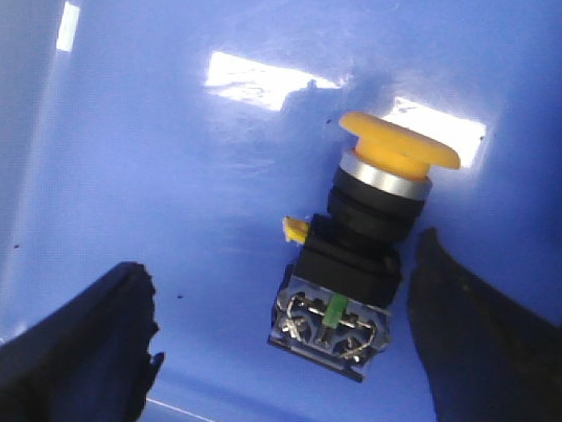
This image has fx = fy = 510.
Question: i need the depth for the point at (542, 170)
(Unit: inches)
Answer: About 6.8 inches

Question: So how far is the point at (340, 141) from the point at (542, 170) in inches?
Answer: About 2.7 inches

Question: The point at (75, 251) is how far from the camera in inches?
Answer: About 8.0 inches

Question: Judging from the image, how far is the point at (499, 296) from the point at (355, 27) in inches?
Answer: About 4.4 inches

Question: What's the camera's distance to the point at (355, 27) in inches?
Answer: About 6.8 inches

